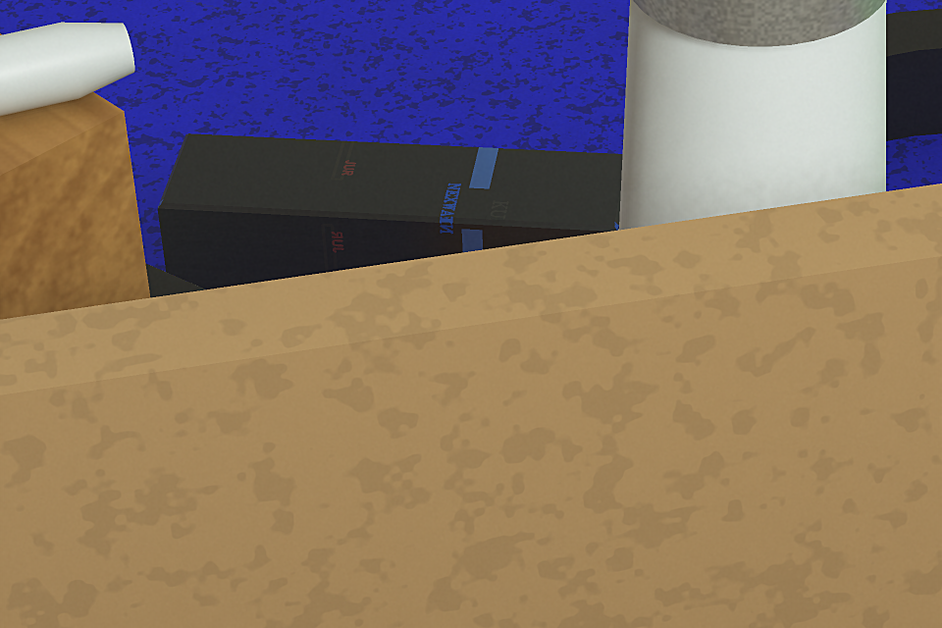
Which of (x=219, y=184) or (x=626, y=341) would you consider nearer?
(x=626, y=341)

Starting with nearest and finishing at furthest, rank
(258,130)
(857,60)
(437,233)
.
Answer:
(857,60)
(437,233)
(258,130)

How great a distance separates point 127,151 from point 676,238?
92 mm

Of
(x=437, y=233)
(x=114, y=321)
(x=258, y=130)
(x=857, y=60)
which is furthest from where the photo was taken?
(x=258, y=130)

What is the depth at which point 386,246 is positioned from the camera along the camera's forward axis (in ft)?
1.744

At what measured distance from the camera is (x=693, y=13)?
30.4 cm

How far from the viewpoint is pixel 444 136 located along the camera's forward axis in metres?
0.670

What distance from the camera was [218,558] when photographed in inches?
10.45

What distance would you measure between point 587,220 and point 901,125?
15.9 cm

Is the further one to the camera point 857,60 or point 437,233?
point 437,233

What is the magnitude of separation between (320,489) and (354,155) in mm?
285

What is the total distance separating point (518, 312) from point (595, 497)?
2.4 cm

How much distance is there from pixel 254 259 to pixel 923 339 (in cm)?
28.6

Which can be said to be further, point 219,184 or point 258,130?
point 258,130

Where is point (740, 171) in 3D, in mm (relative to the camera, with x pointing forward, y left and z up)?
(314, -30, 16)

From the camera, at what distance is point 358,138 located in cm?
67.1

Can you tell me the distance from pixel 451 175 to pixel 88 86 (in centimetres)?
21.4

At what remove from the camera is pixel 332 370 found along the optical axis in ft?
0.834

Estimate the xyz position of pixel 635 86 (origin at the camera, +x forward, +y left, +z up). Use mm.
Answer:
(319, -19, 26)

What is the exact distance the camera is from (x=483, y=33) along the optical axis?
70.5cm

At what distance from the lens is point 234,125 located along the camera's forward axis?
67.8 cm

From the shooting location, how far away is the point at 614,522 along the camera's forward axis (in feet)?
0.892

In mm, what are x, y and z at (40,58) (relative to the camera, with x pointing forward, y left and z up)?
(323, 49, 29)
